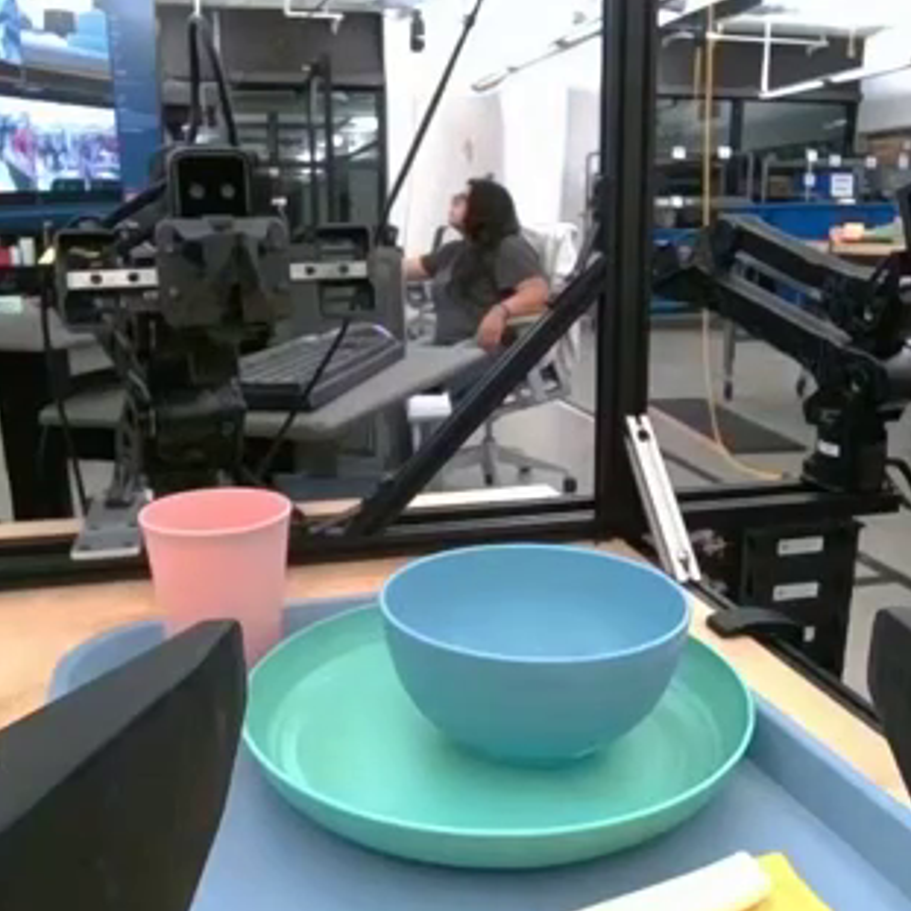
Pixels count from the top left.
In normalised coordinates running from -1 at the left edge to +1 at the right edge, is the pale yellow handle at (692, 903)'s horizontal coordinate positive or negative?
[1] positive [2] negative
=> [1] positive
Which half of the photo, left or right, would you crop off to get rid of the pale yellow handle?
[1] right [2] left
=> [1] right
